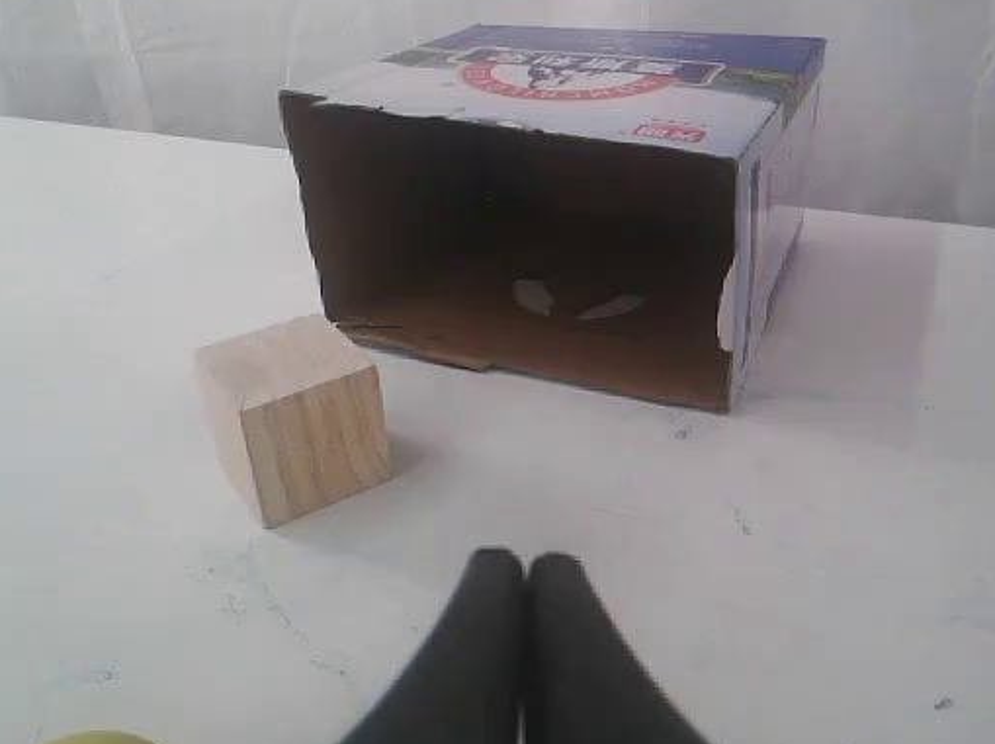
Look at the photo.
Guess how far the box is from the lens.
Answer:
Around 27.1 inches.
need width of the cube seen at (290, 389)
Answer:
Around 3.0 inches.
